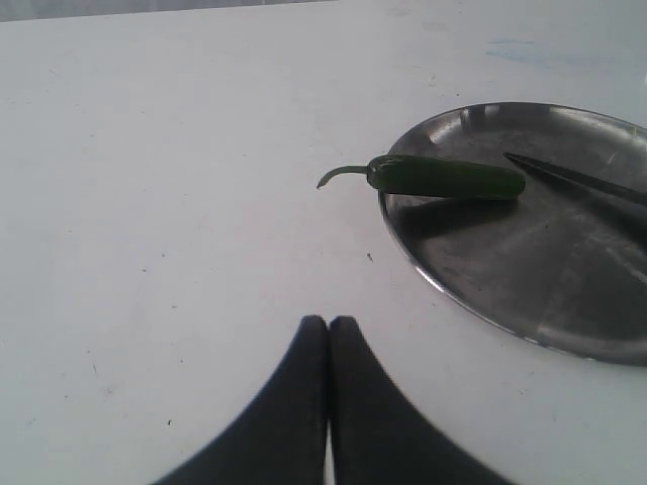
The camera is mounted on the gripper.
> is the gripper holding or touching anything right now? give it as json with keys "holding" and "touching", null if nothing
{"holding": null, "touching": null}
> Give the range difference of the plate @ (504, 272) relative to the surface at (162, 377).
5.5cm
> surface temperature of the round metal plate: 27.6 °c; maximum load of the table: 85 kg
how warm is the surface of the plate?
the plate's surface is at 27.6 °c.
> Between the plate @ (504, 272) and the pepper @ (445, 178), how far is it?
7.0cm
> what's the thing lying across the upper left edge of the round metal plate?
it's a green pepper with a curved stem.
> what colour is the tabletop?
white with small dark specks
